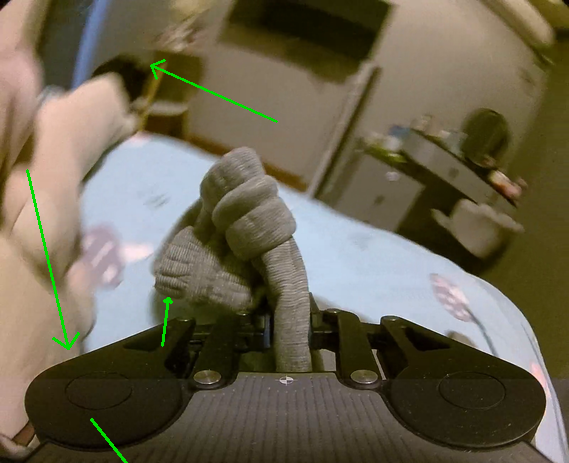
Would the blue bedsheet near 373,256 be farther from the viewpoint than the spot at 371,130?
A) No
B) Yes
A)
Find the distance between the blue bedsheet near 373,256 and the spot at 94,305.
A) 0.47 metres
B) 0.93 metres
A)
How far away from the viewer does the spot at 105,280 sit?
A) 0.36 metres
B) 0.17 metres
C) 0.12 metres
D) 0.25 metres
D)
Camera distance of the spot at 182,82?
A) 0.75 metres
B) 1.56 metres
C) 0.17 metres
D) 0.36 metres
B)
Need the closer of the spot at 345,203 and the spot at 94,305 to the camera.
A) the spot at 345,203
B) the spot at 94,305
B)
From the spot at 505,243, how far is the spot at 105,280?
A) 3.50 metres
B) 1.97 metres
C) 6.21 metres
B)
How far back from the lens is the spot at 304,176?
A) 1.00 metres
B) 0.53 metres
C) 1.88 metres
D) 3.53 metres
C)
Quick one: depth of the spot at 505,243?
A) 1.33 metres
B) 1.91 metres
A)
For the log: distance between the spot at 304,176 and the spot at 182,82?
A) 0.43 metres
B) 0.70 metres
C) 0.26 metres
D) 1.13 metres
D)
